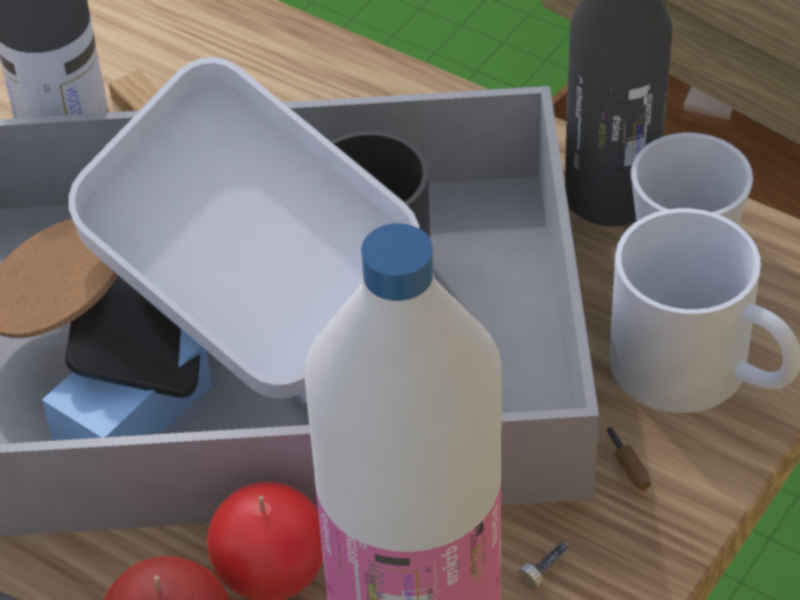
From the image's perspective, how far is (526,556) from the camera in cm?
113.8

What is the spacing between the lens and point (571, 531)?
3.766ft

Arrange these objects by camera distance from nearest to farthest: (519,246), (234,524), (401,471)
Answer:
(401,471) → (234,524) → (519,246)

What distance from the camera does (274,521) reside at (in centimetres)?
108.8

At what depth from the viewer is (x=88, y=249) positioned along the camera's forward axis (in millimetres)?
1203

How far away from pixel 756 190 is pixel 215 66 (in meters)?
1.188

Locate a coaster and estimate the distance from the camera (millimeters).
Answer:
(50, 282), 1196 millimeters

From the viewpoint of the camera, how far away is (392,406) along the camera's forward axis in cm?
89.0

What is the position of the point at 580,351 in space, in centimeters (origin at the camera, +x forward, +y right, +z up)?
(113.6, 9.9, -2.8)

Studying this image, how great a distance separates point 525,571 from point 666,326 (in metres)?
0.157

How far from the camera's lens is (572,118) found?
125.7 centimetres

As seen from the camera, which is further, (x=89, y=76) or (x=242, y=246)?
(x=89, y=76)

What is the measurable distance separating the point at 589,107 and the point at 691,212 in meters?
0.096

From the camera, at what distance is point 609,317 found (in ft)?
4.106

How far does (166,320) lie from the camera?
3.943 ft

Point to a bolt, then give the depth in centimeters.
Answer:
(535,572), 111.4 centimeters

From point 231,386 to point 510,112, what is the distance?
0.245 m

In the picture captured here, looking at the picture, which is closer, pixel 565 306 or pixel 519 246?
pixel 565 306

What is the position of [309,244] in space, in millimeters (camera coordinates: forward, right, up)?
(1177, -51, 31)
